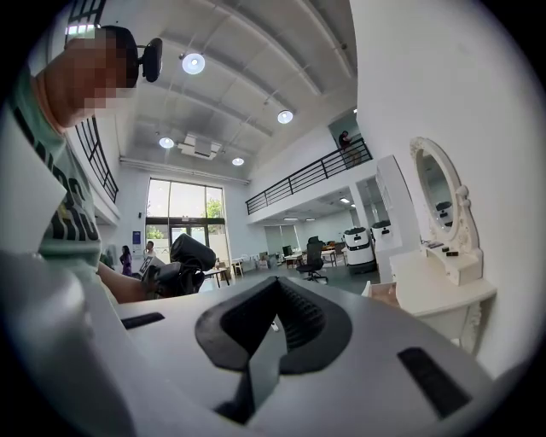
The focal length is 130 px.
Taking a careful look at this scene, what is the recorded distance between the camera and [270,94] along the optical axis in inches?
139.42

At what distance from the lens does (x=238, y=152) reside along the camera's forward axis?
6108 millimetres

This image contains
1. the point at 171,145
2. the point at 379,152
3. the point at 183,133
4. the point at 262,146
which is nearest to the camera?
the point at 379,152

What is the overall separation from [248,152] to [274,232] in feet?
16.029

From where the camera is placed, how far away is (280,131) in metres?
5.426

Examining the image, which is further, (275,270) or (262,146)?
(262,146)

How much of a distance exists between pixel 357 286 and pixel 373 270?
0.820 m

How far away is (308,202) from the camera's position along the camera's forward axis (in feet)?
15.656

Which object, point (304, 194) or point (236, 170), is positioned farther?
point (236, 170)

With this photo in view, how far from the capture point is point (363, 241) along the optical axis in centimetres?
263.6

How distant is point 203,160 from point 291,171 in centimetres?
434.4

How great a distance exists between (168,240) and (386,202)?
22.449ft

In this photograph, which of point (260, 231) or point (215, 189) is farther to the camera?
point (260, 231)

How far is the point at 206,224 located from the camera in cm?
555.0

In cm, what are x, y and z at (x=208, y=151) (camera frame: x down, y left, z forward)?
(-237.8, 253.5, 426.0)

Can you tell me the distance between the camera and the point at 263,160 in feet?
20.243

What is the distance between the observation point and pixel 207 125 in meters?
4.297

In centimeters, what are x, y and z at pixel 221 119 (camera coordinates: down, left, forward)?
(-379.5, 218.7, 427.0)

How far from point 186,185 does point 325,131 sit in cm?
637.2

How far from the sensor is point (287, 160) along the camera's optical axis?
5.295 metres

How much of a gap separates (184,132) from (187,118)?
0.732m

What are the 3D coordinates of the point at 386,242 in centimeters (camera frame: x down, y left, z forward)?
(45.4, -177.7, 170.1)

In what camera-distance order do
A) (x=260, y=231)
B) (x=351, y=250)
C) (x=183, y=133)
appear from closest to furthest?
(x=351, y=250) < (x=183, y=133) < (x=260, y=231)
